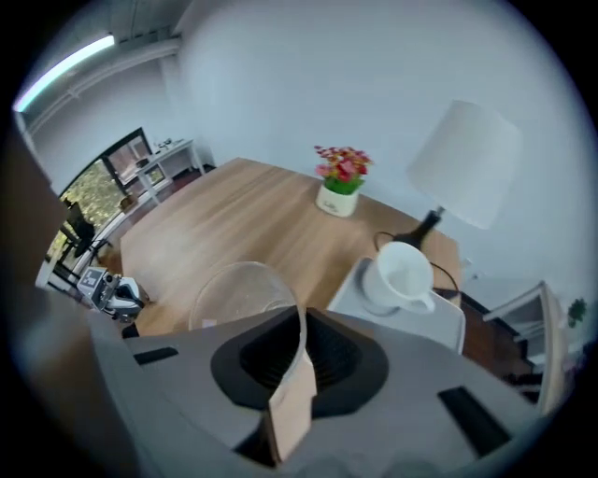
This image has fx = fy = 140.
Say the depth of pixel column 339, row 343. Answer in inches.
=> The camera's distance to pixel column 339, row 343 comes out to 2.7 inches.
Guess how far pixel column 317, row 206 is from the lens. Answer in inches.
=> The distance between the lens and pixel column 317, row 206 is 17.4 inches.
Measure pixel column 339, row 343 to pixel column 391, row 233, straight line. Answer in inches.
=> The segment joining pixel column 339, row 343 and pixel column 391, row 233 has a length of 15.3 inches.
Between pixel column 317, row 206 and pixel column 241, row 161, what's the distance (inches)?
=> Measured point to point, pixel column 317, row 206 and pixel column 241, row 161 are 24.2 inches apart.
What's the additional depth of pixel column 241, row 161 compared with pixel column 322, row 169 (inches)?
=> Pixel column 241, row 161 is more remote from the camera than pixel column 322, row 169 by 17.0 inches.
